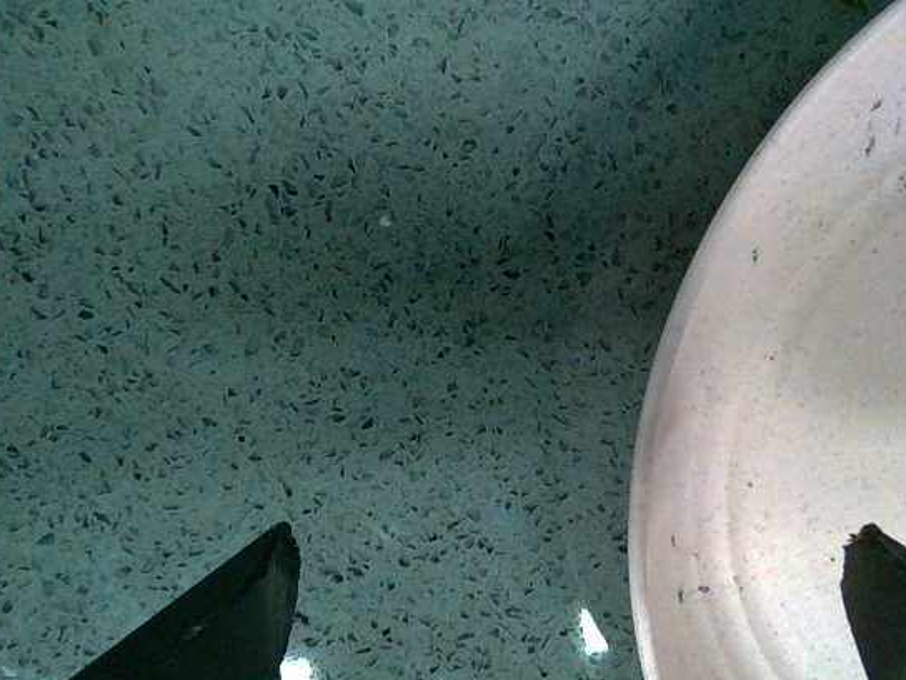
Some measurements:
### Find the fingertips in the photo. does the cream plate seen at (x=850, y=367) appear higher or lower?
Higher

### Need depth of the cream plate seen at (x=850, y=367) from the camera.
Approx. 0.142 m

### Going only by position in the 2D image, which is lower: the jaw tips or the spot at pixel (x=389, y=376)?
The jaw tips

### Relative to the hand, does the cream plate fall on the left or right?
Right

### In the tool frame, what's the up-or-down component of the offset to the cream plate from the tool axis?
0.006 m up

